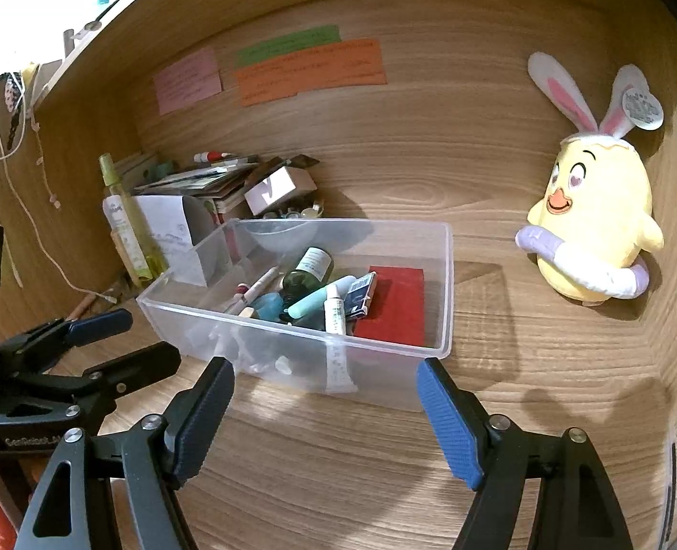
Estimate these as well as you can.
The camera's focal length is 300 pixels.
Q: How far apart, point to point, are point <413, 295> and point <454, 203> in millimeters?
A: 185 mm
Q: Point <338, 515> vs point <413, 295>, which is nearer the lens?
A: point <338, 515>
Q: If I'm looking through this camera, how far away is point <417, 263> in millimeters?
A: 297 mm
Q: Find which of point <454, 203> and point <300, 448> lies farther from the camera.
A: point <454, 203>
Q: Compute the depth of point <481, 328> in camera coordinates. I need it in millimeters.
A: 248 mm
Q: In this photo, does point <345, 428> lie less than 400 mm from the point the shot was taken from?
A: yes
